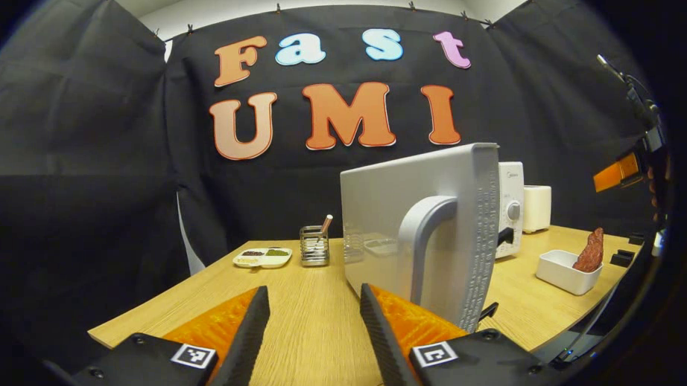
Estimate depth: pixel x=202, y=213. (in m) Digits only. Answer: 0.945
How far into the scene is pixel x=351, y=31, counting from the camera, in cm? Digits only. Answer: 91.0
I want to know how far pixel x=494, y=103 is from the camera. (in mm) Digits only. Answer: 918
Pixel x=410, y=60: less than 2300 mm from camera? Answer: Yes.
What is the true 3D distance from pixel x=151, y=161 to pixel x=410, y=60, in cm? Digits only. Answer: 125.0
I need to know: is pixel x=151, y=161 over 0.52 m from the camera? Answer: Yes.
